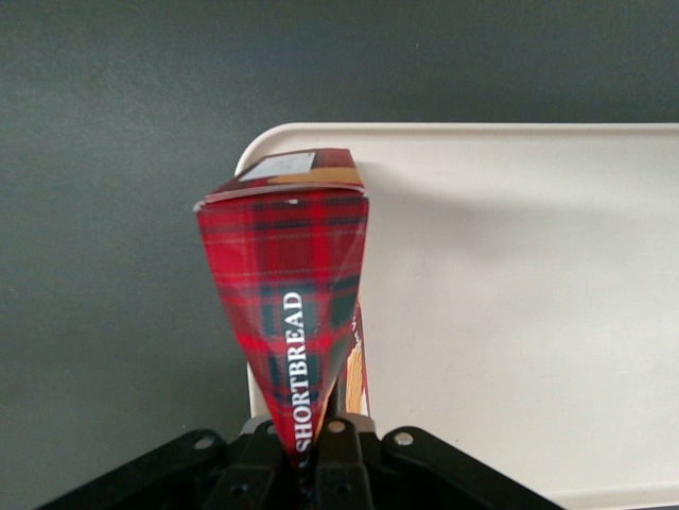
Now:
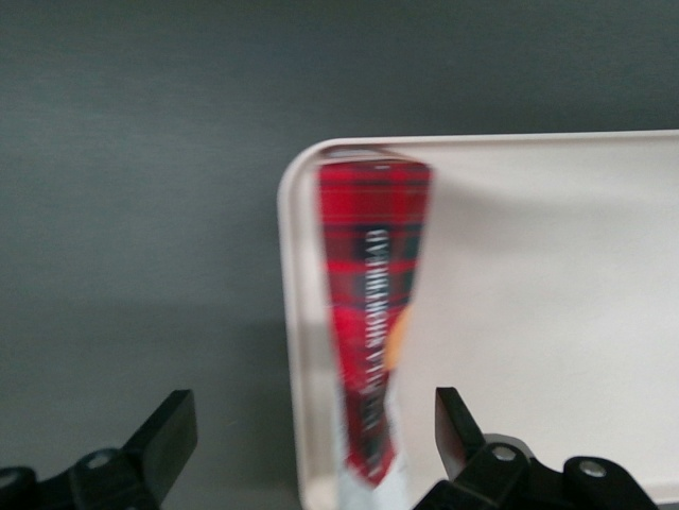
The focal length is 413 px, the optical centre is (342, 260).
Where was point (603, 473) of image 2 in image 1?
on the gripper
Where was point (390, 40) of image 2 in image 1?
[355, 20]
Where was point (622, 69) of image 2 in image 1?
[596, 59]
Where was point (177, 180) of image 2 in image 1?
[125, 163]
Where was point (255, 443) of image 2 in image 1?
hidden
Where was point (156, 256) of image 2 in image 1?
[102, 246]
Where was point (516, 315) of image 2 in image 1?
[485, 314]
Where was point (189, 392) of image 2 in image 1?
on the gripper
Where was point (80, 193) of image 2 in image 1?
[16, 176]
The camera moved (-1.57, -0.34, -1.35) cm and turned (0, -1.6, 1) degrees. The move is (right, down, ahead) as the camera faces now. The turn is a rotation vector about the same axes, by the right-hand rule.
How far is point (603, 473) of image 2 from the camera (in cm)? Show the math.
Match in image 1: it moves with the camera, so can't triangulate
Depth ~ 9.2 cm
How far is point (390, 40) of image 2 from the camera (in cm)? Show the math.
Match in image 1: (355, 20)
Lens distortion: small
Without the rotation = (355, 20) rotated by (0, 1.6, -1) degrees = (362, 19)
Disparity in x = 362 - 390 = -28 px
Pixels from centre = 362 - 342 = 20 px
Depth = (focal length * move right - pixels from centre * move ahead) / disparity = (413 * (-1.57) - 20 * (-1.35)) / (-28) = (-648.41 - (-27)) / (-28) = -621.41 / (-28) = 22.2 cm
